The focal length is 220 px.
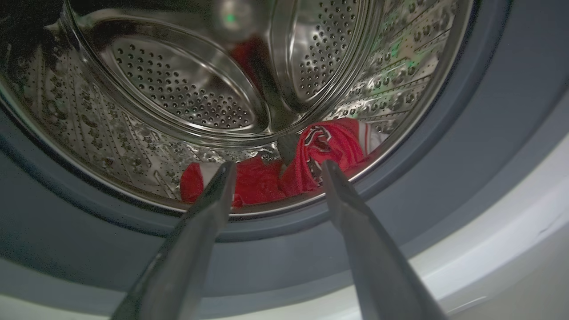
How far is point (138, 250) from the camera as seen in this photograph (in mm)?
159

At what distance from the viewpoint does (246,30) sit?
41.2 cm

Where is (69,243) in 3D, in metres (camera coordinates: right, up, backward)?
(-0.131, -0.056, -0.128)

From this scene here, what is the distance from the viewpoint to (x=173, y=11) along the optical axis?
1.184 ft

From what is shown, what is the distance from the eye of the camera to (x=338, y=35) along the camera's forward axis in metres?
0.455

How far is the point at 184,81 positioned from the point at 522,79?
1.545 feet

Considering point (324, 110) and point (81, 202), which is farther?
point (324, 110)

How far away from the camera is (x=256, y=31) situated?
417 mm

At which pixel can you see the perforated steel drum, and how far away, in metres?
[177,89], 0.435 metres

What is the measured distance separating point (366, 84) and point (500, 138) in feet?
1.030

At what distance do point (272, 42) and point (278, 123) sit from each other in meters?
0.185

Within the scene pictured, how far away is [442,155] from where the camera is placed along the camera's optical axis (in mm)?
171

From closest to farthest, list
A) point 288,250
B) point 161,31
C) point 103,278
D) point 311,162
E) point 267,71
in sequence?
1. point 103,278
2. point 288,250
3. point 311,162
4. point 161,31
5. point 267,71

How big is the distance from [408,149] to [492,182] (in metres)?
0.063

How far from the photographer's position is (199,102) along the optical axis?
1.515 feet

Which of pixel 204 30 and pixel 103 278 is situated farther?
pixel 204 30

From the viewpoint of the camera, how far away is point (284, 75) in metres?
0.483

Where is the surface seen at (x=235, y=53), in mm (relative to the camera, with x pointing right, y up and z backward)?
(-94, 196, -431)
